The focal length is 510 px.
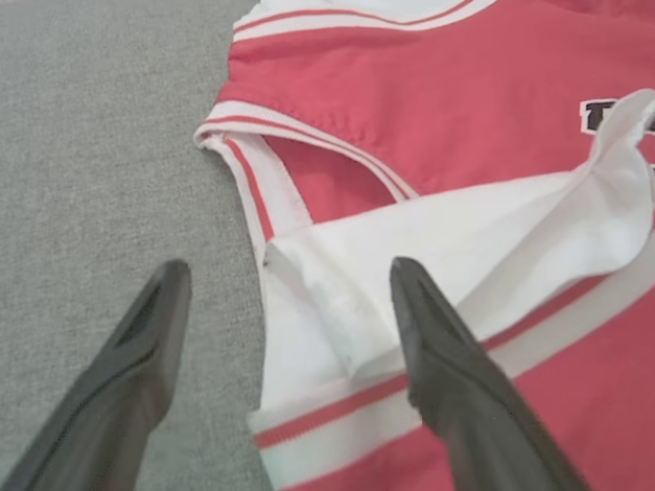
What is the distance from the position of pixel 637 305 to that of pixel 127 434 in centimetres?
13.5

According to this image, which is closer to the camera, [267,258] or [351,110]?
[267,258]

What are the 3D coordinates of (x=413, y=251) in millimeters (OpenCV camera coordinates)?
(24, 1, 145)

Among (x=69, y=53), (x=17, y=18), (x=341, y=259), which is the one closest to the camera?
(x=341, y=259)

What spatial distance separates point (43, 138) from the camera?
0.648ft

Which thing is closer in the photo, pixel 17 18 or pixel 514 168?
pixel 514 168

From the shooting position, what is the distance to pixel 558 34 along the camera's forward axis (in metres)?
0.241

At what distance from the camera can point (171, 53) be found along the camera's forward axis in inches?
9.55

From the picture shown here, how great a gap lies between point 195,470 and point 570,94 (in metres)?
0.200

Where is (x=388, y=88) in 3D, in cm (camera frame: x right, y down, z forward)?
(2.5, -6.5, 21.3)

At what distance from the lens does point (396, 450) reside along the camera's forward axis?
117 mm

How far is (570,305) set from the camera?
0.464 feet

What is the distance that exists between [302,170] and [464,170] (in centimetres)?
5.8

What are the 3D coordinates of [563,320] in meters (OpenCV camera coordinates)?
(0.062, 0.020, 0.140)

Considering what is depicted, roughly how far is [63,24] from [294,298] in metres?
0.235

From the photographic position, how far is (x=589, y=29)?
0.244 meters

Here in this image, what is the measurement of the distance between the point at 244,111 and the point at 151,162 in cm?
4.0

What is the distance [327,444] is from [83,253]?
0.335 feet

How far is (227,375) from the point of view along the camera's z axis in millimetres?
140

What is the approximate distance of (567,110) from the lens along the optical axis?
0.210 meters

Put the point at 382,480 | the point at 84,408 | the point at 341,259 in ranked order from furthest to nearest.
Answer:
the point at 341,259 → the point at 382,480 → the point at 84,408

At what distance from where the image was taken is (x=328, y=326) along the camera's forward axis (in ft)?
0.423

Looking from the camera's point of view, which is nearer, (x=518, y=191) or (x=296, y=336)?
(x=296, y=336)
